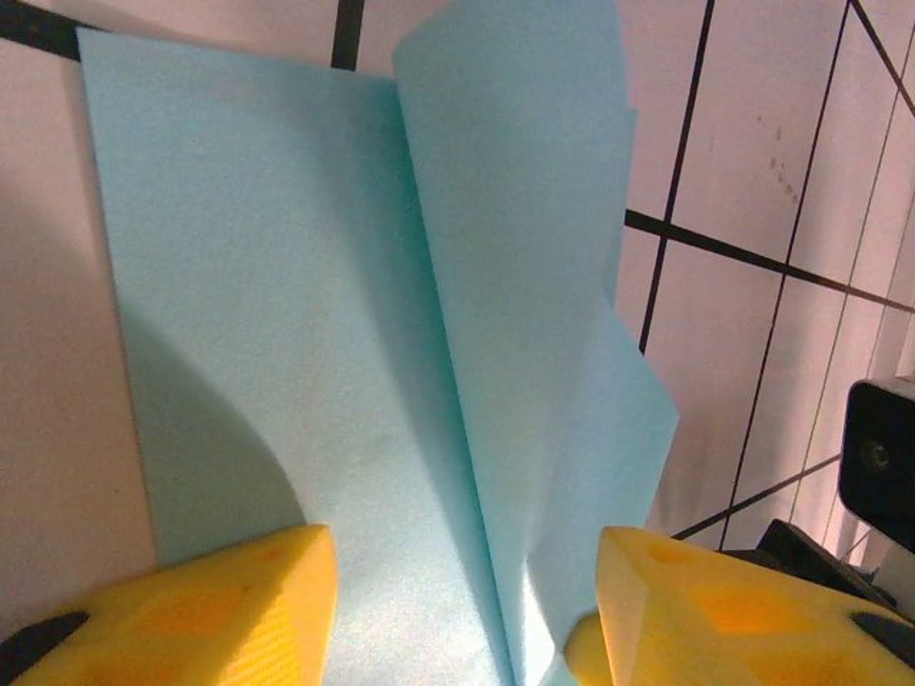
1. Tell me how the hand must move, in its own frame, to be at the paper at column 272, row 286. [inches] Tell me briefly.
It's 1.1 inches to the left, 1.8 inches up and 0.2 inches forward.
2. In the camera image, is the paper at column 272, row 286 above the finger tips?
Yes.
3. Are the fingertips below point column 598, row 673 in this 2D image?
No.
